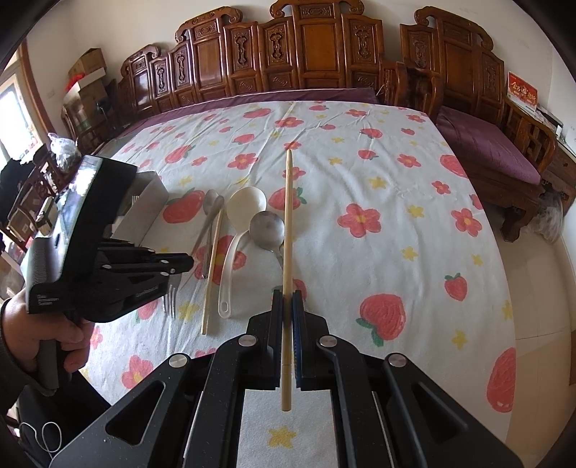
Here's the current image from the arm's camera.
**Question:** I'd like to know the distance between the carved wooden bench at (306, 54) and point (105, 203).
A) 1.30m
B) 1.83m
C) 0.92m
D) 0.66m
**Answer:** A

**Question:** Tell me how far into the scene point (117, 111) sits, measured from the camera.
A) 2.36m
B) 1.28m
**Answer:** B

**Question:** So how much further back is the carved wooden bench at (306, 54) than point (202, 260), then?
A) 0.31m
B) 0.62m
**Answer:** B

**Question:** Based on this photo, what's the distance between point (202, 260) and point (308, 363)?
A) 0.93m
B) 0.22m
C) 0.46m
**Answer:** B

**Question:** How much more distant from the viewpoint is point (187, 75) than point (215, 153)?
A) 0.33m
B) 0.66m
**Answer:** B

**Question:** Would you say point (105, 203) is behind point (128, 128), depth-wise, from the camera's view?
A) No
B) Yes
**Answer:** A

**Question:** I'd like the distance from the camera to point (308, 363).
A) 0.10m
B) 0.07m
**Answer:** B

